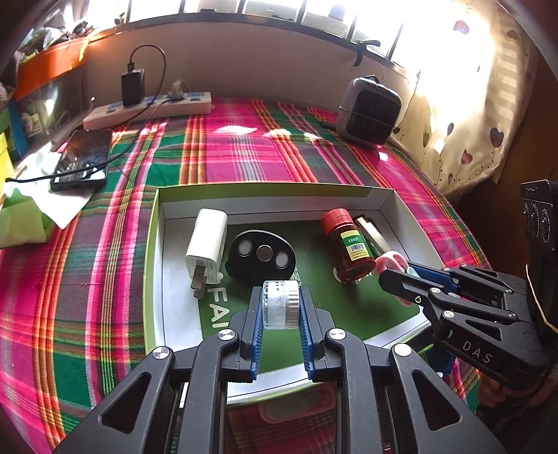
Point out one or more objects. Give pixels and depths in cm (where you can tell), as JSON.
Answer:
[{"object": "white plug charger", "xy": [206, 244], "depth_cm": 12.3}, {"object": "phone", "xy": [82, 159]}, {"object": "small grey heater", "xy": [368, 115], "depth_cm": 32.9}, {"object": "power strip", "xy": [146, 110], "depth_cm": 27.3}, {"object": "white lid", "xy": [293, 305], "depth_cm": 10.3}, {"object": "red-capped brown bottle", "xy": [351, 250], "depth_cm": 15.4}]

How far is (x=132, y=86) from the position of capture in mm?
241

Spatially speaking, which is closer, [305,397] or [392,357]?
[392,357]

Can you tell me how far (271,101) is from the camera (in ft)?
1.453

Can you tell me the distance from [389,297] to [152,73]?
609 mm

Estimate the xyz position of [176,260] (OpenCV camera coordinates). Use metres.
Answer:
(-0.076, 0.017, 0.147)

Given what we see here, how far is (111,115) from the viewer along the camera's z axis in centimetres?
24.4

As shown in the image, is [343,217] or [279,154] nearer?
[343,217]

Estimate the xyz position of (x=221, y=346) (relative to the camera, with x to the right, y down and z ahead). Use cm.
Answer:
(-2.0, 3.9, 6.9)

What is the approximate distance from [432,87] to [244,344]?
74.8cm

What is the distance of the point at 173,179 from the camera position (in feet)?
0.658

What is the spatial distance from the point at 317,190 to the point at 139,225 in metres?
0.163

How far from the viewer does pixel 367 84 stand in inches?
11.37

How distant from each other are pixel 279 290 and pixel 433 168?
2.078ft

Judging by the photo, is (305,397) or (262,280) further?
(262,280)

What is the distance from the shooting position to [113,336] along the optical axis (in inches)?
3.99

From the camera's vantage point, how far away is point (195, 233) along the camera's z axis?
0.127m

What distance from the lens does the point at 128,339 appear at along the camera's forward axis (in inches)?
4.10
